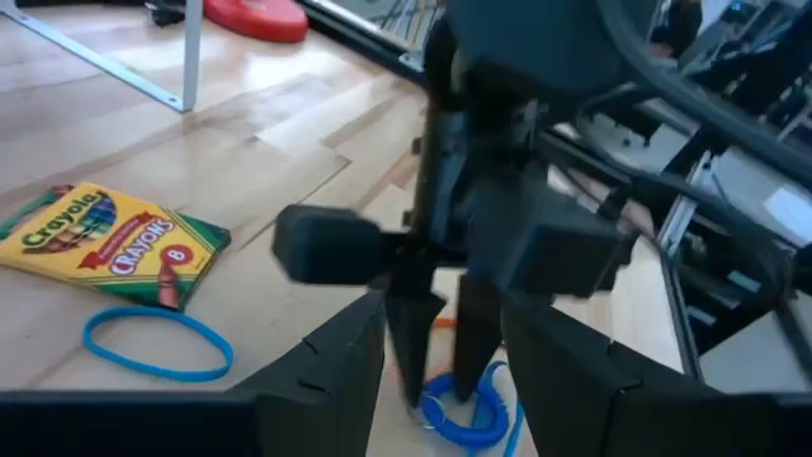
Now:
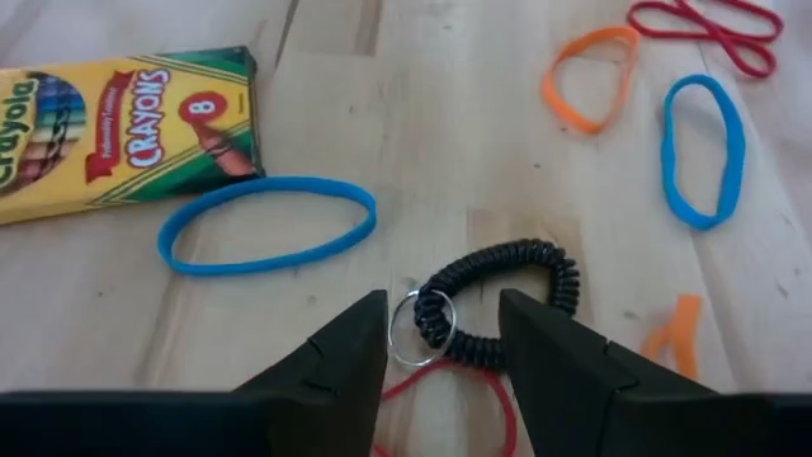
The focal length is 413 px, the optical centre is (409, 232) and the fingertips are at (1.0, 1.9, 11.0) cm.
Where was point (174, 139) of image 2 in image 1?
[146, 265]
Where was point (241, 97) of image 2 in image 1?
[203, 259]
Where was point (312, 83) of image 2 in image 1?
[254, 270]
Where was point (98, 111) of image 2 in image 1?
[118, 229]
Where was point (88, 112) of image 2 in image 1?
[112, 227]
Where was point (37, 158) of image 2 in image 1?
[63, 240]
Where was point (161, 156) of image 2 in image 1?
[131, 272]
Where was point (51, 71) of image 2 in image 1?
[111, 195]
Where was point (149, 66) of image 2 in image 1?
[166, 217]
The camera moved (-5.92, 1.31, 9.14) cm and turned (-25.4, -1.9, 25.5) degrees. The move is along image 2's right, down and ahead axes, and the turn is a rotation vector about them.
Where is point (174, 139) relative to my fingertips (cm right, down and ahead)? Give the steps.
In image 1: (146, 265)
Lens distortion: too large to triangulate
Depth by eye: about 15.3 cm
Right of the camera = (x - centre x) * depth / focal length = (174 - 409) * 15.3 / 413 = -8.7 cm
Down from the camera = (y - centre y) * depth / focal length = (139 - 232) * 15.3 / 413 = -3.4 cm
From the fingertips = (right, down, depth) - fingertips = (-8.7, -3.4, 15.3) - (1.0, 1.9, 11.0) = (-9.7, -5.3, 4.3) cm
Would closing now pinch that exact spot? no
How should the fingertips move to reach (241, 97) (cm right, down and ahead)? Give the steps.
In image 1: (203, 259)
Lens distortion: small
Without the rotation = (203, 259) rotated by (25.4, 1.9, -25.5) degrees = (206, 164)
Parallax in y = 164 - 97 = 67 px
Pixels from centre = 164 - 232 = -68 px
Depth = (focal length * move down - pixels from centre * move ahead) / parallax = (413 * 1.31 - (-68) * 9.14) / 67 = (541.03 - (-621.52)) / 67 = 1162.55 / 67 = 17.4 cm
Right of the camera = (x - centre x) * depth / focal length = (241 - 409) * 17.4 / 413 = -7.1 cm
Down from the camera = (y - centre y) * depth / focal length = (97 - 232) * 17.4 / 413 = -5.7 cm
From the fingertips = (right, down, depth) - fingertips = (-7.1, -5.7, 17.4) - (1.0, 1.9, 11.0) = (-8.1, -7.6, 6.4) cm
Would closing now pinch that exact spot? no
